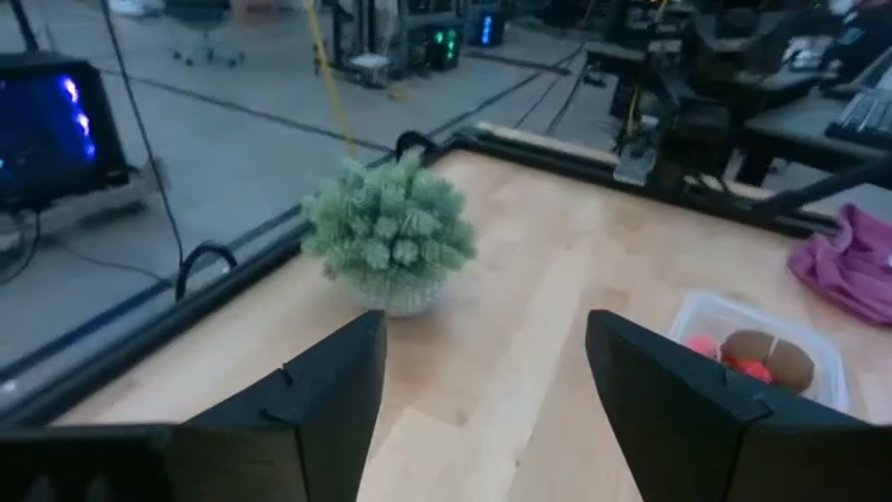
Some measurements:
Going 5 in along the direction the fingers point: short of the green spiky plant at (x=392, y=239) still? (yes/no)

Yes

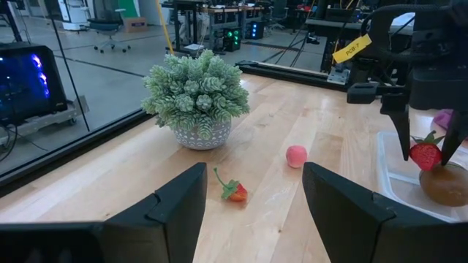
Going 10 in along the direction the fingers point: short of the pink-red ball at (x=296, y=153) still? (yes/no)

No

